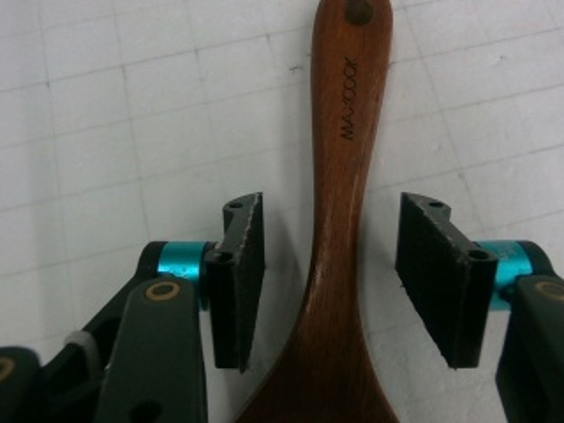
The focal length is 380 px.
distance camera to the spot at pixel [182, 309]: 0.063 m
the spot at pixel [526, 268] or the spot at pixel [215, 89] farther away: the spot at pixel [215, 89]
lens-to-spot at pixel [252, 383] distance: 0.103 m
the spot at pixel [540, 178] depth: 0.113 m
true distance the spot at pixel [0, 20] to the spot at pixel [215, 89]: 0.077 m
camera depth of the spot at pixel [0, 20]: 0.129 m
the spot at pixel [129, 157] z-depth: 0.117 m
